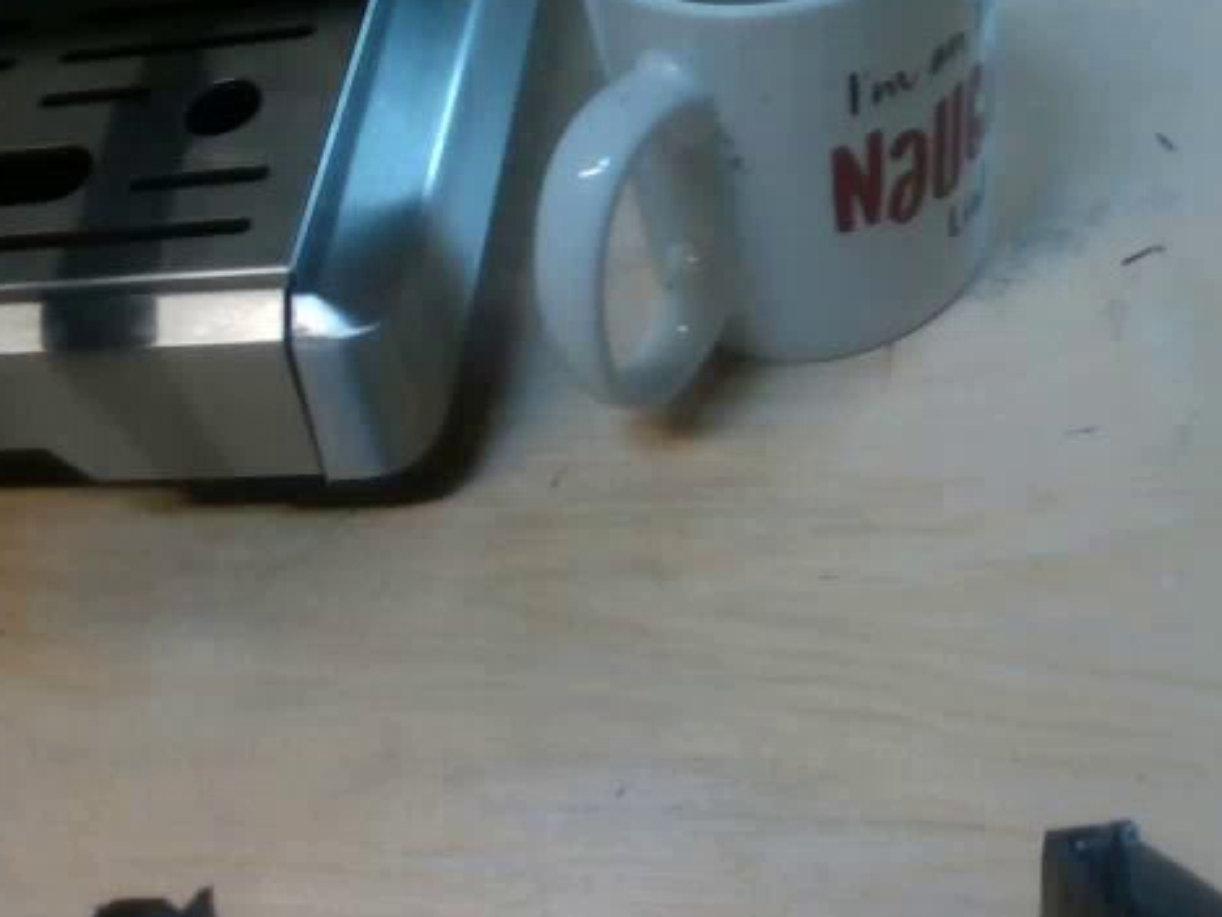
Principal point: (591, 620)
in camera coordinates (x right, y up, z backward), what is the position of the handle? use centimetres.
[1.2, 9.9, -30.2]

